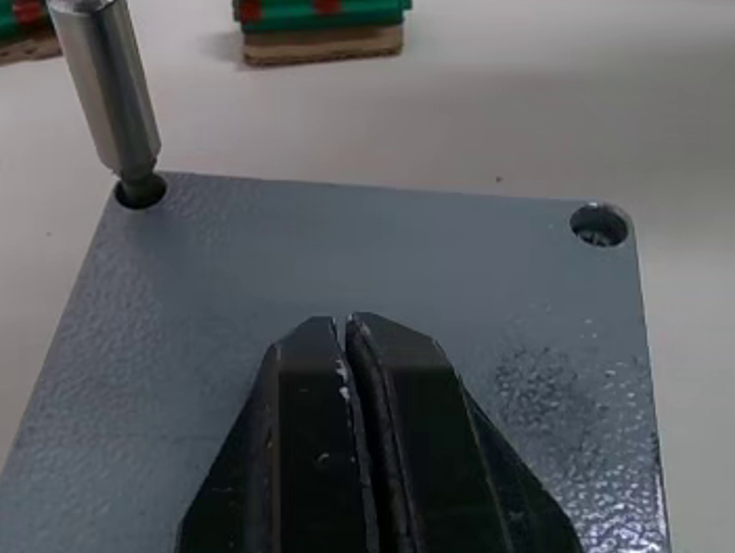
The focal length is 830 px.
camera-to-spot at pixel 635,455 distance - 9.7cm
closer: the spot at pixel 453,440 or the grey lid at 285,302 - the spot at pixel 453,440
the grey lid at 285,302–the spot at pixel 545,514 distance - 4.6cm
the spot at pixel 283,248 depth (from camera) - 11.4cm
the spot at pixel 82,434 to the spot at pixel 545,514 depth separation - 2.1cm
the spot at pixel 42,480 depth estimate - 9.2cm
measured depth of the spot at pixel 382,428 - 7.9cm
